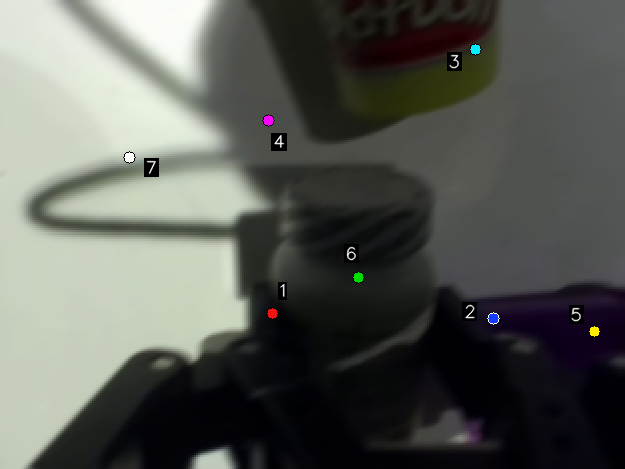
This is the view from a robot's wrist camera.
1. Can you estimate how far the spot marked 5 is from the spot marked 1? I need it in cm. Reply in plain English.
Estimated: 9.4 cm.
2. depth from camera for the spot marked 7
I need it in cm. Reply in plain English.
I'd estimate 17.7 cm.
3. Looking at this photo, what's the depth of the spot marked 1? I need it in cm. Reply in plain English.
Estimated at 14.3 cm.
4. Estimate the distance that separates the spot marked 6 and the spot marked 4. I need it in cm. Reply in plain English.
6.0 cm
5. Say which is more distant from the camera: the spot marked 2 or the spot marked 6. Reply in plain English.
The spot marked 2 is further away.
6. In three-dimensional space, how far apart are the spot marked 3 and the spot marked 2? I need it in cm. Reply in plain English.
Around 7.9 cm, point to point.
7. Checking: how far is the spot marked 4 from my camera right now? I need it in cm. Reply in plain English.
Roughly 17.1 cm.
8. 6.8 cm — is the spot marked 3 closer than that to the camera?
nope
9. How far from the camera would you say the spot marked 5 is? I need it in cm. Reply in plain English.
Roughly 16.9 cm from the viewpoint.
